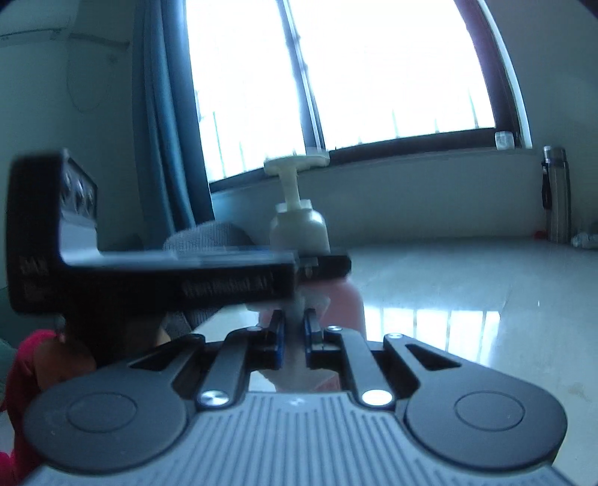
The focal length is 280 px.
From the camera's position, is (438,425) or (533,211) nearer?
(438,425)

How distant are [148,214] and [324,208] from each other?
29.87 inches

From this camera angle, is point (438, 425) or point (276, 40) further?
point (276, 40)

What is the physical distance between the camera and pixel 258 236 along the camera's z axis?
1.28 meters

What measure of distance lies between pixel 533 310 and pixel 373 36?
118.4 cm

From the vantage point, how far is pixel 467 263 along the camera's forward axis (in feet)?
1.58

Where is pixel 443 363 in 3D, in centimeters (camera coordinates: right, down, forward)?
(4.2, 3.2, 7.3)

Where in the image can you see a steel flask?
[557, 194]

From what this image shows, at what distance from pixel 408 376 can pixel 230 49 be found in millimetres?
1623

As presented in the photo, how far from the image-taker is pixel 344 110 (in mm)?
1067

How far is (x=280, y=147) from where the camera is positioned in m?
1.21

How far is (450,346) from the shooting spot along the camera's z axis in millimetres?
245

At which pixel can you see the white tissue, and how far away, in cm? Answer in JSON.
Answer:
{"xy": [296, 310], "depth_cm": 12.5}

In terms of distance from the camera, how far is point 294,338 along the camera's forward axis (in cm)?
12.2

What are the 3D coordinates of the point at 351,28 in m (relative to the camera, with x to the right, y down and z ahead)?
(0.199, -1.031, 0.913)

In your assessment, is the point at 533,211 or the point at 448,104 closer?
the point at 533,211

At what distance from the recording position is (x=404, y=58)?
842 millimetres

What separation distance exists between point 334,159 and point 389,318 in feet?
3.07

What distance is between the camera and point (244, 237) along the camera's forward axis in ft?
4.11
